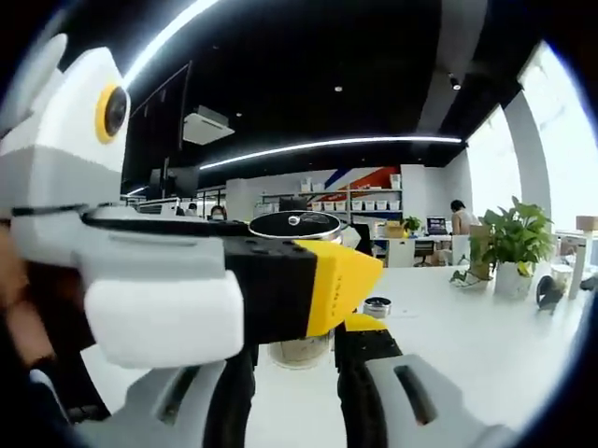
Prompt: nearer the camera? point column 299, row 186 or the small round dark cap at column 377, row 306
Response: small round dark cap at column 377, row 306

